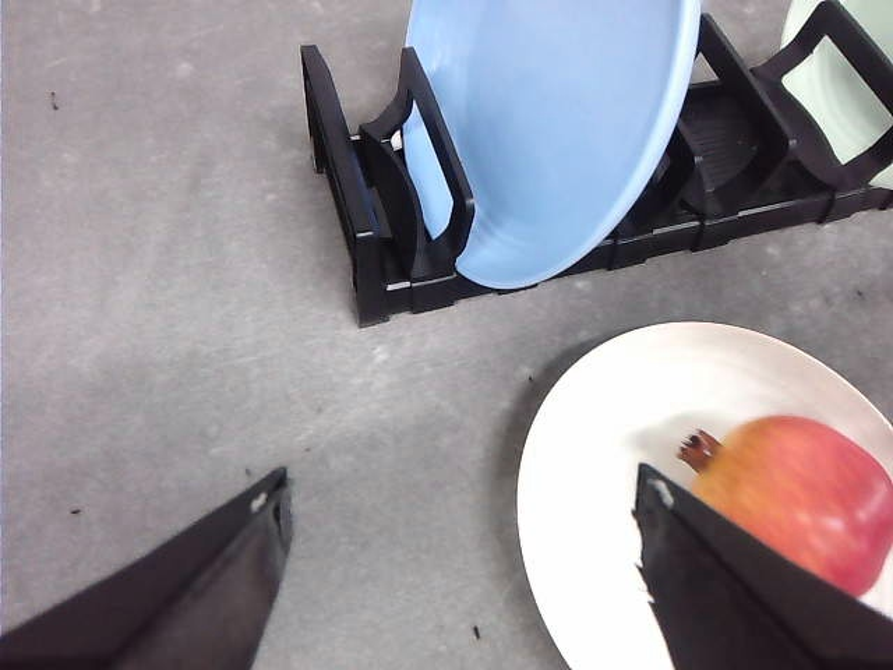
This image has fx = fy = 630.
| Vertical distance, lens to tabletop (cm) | 30.3 |
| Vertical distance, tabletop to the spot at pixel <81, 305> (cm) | 0.0 |
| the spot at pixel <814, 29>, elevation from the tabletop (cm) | 6.6 |
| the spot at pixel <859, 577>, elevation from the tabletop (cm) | 7.1 |
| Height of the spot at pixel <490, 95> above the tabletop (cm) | 6.2 |
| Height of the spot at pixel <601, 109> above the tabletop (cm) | 12.0 |
